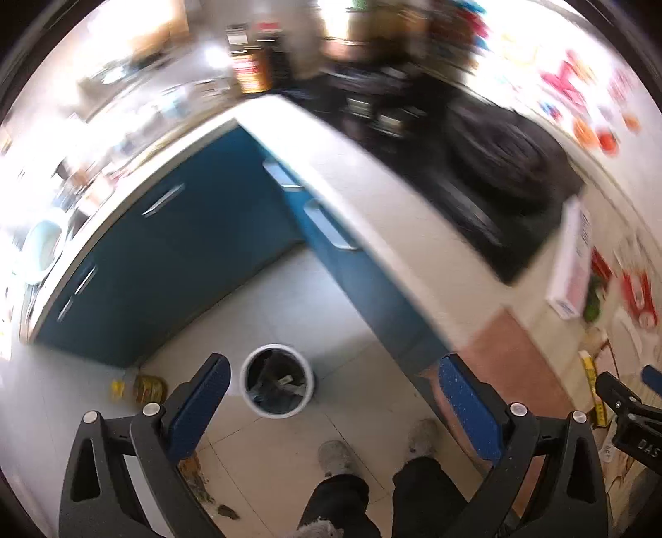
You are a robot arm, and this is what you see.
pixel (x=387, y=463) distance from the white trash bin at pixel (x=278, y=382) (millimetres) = 554
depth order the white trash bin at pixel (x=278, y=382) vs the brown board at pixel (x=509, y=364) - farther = white trash bin
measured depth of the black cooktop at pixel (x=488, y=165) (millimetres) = 331
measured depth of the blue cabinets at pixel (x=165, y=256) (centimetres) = 76
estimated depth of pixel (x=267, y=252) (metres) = 1.12
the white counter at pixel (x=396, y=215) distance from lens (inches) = 13
